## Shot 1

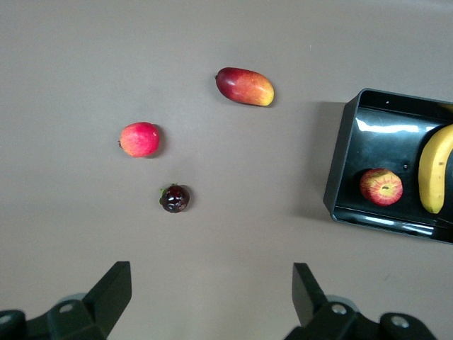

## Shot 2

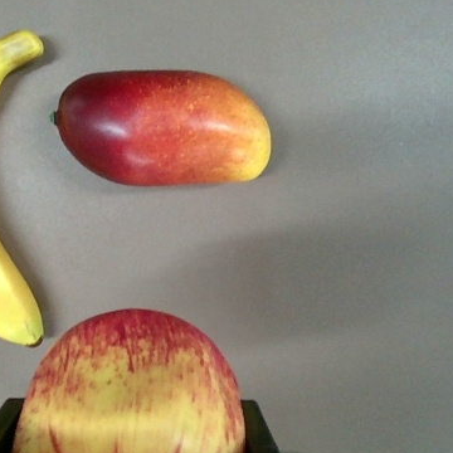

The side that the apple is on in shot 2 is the left.
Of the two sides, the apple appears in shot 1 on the right.
